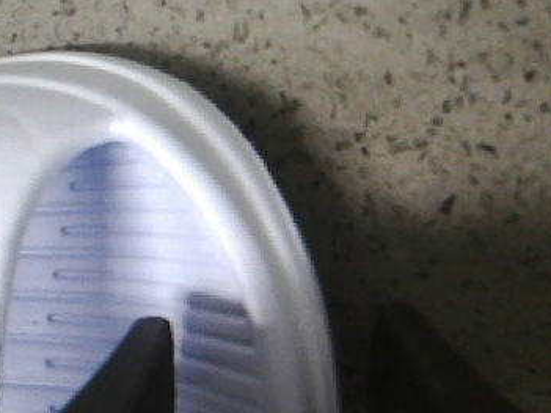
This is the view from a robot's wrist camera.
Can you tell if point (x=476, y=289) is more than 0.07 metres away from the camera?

yes

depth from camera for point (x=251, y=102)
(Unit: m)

That's 0.144 metres.

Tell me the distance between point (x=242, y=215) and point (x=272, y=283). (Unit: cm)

~1.1 centimetres

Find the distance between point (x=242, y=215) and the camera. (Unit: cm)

Somewhere near 11.6 centimetres.

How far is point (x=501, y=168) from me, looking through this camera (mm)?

Its depth is about 123 millimetres.

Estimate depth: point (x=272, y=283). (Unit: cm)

11.4 centimetres.

